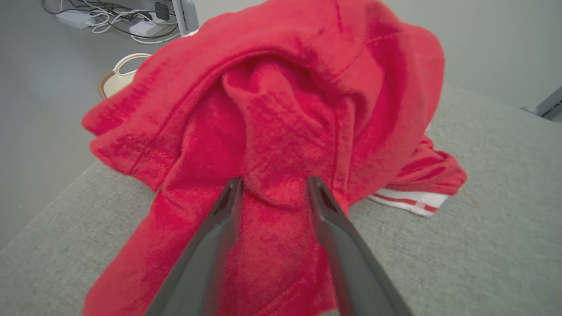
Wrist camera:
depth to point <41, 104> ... 71.4 cm
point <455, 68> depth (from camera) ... 49.6 cm
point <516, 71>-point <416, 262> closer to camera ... Point <416, 262>
